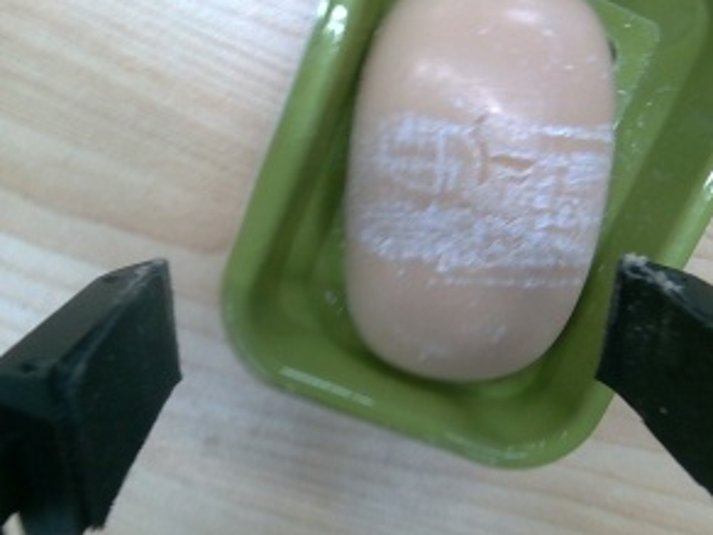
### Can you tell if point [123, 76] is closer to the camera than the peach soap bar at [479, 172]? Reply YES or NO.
NO

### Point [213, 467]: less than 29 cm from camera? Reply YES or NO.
YES

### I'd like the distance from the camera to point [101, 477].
around 6.9 cm

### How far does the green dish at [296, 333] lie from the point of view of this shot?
around 12.6 cm

